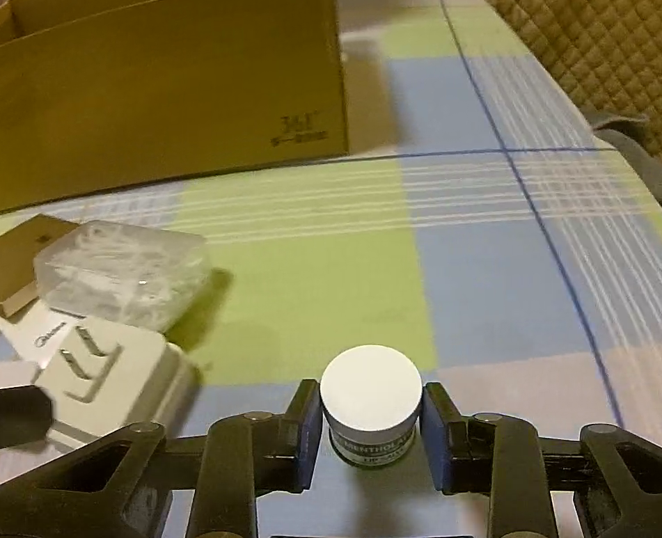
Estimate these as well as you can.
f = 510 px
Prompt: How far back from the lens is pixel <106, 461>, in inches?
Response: I'd say 3.2 in.

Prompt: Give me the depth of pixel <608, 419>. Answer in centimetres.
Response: Around 19.1 cm.

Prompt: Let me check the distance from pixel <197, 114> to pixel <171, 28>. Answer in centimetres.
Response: Straight line: 6.2 cm.

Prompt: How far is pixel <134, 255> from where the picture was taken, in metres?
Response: 0.251 m from the camera.

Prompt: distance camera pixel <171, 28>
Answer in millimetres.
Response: The camera is 273 mm from pixel <171, 28>.

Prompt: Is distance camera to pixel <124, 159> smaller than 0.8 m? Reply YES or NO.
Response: YES

